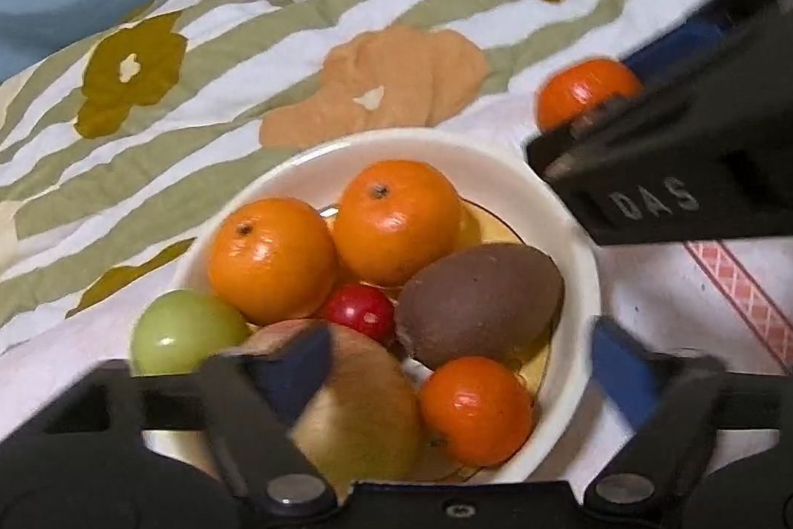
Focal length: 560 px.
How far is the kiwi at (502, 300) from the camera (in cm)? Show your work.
Physical size ~ 6.4 cm
Edge pixels: (395, 313), (562, 294)
Apparent size = sqrt((562 - 395)**2 + (313 - 294)**2) = 168 px
Depth = focal length * physical size / apparent size = 560 * 6.4 / 168 = 21.3 cm
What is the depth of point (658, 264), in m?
0.237
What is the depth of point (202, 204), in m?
0.588
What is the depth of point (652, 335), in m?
0.218
